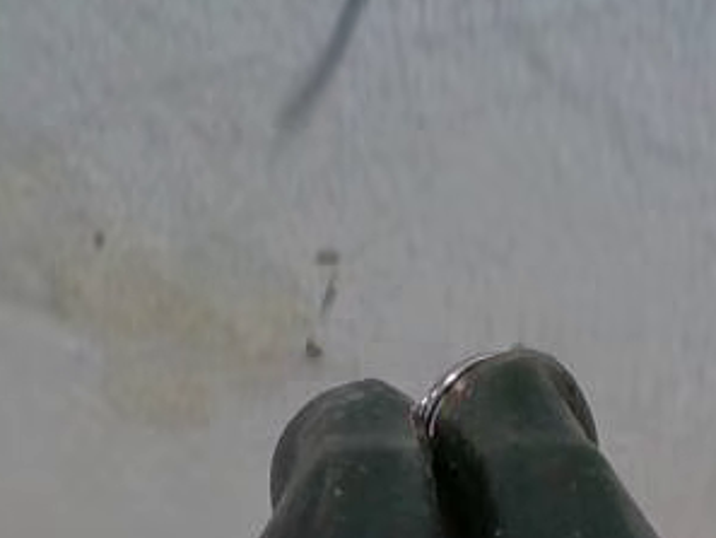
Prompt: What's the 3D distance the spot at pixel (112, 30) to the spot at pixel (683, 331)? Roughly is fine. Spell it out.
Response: Five inches

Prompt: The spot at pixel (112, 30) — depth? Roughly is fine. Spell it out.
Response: Nine inches

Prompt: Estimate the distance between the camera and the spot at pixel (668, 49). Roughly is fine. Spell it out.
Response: Seven inches

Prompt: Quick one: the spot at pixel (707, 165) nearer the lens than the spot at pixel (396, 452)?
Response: No

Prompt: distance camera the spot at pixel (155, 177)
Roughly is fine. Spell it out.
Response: Nine inches

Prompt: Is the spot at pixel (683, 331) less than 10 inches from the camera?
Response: Yes

